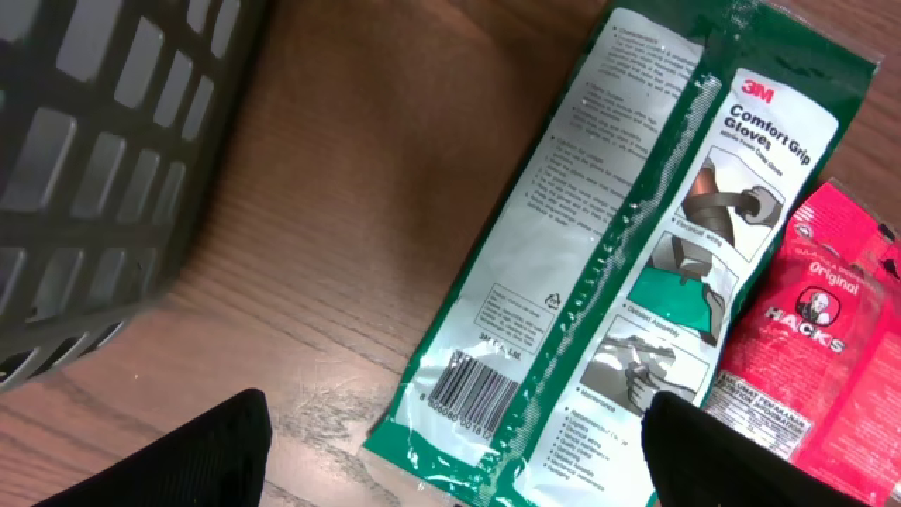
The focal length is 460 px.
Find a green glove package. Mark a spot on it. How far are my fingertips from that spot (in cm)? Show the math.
Where the fingertips would meet: at (445, 420), depth ≈ 9.5 cm
Green glove package: at (706, 110), depth ≈ 22.2 cm
Forward = object depth − fingertip depth = 22.2 − 9.5 = 12.7 cm
Right of the fingertips ≈ 12.6 cm
Down from the fingertips ≈ -10.6 cm
Straight-line distance = √(forward² + right² + down²) = √(12.7² + 12.6² + (-10.6)²) = 20.8 cm
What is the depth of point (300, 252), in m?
0.232
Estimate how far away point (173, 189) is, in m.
0.189
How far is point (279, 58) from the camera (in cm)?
23.2
